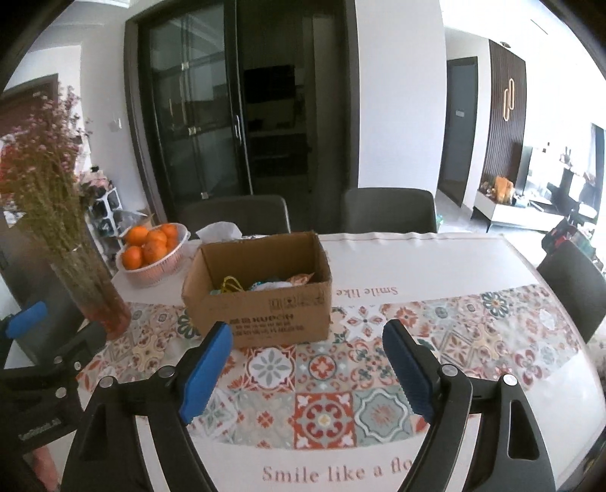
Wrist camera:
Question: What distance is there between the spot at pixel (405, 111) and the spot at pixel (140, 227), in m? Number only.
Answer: 1.496

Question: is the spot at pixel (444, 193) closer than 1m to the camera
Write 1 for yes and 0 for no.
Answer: 0

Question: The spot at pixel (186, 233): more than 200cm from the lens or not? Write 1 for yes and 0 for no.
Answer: 0

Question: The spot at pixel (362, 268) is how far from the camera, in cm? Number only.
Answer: 58.8

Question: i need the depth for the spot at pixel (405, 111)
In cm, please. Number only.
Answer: 112.7

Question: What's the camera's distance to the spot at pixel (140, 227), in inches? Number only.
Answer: 24.2

